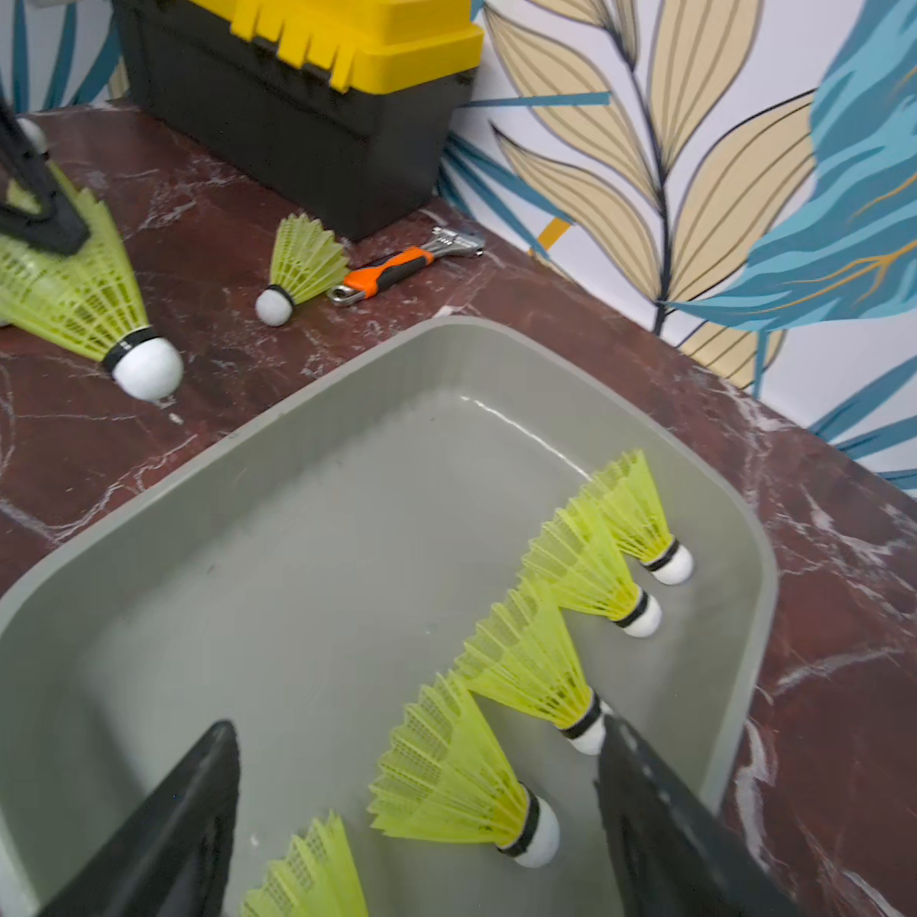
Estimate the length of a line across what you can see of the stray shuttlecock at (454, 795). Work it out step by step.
True size ~ 5.2 cm
Edge pixels: (396, 837), (506, 759)
Size in the image = sqrt((506 - 396)**2 + (837 - 759)**2) = 135 px
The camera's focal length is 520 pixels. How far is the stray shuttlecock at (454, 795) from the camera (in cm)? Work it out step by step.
Distance from the camera = focal length * true size / size in the image = 520 * 5.2 / 135 = 20.0 cm
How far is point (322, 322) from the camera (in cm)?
43.0
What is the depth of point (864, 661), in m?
0.336
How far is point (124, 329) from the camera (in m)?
0.218
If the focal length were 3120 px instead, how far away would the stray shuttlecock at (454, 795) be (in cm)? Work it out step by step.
Distance from the camera = focal length * true size / size in the image = 3120 * 5.2 / 135 = 120.2 cm
